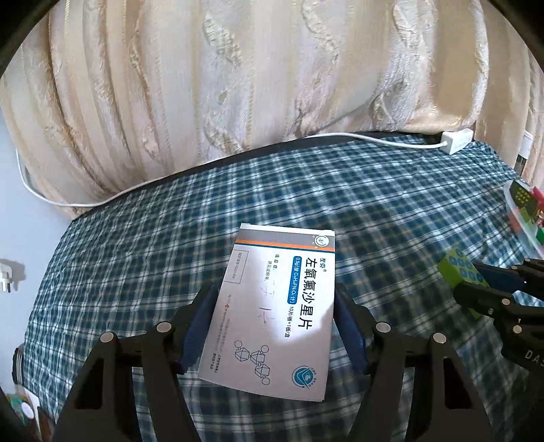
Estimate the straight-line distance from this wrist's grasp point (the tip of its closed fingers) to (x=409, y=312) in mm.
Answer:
118

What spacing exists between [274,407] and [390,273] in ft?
0.482

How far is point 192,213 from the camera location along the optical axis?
10.94 inches

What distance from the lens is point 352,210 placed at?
231mm

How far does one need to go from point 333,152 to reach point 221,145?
0.703ft

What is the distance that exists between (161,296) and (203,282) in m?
0.051

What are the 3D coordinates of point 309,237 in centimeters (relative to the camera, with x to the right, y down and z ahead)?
(2.3, 0.4, 12.8)

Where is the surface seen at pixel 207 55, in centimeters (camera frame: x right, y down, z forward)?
(-10.2, -27.3, 23.0)

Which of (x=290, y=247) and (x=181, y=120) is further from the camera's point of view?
(x=181, y=120)

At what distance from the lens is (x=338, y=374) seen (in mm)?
117

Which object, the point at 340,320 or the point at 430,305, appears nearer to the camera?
the point at 340,320

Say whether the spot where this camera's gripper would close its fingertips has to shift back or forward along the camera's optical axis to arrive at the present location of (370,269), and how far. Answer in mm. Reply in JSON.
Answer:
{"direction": "forward", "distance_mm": 43}

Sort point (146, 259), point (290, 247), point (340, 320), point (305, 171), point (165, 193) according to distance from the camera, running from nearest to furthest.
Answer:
point (340, 320)
point (290, 247)
point (146, 259)
point (305, 171)
point (165, 193)

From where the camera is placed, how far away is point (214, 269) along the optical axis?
20.5cm

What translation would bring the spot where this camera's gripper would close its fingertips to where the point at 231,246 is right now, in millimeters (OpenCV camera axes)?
(-44, -17, 93)

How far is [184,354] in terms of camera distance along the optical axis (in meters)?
0.065

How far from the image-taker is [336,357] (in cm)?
12.7

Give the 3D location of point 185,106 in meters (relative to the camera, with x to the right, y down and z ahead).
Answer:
(-0.150, -0.213, 0.293)

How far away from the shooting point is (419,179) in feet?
0.838

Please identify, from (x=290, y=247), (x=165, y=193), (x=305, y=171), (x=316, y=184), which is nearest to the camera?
(x=290, y=247)

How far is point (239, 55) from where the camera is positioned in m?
0.250

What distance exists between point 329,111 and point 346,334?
0.377 meters

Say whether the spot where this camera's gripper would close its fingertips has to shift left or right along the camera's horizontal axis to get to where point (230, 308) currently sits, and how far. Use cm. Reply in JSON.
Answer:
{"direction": "left", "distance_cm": 2.2}

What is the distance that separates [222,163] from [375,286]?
1.101 ft

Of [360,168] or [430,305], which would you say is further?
[360,168]

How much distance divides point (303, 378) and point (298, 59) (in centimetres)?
40.7

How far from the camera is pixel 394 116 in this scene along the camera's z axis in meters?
0.314
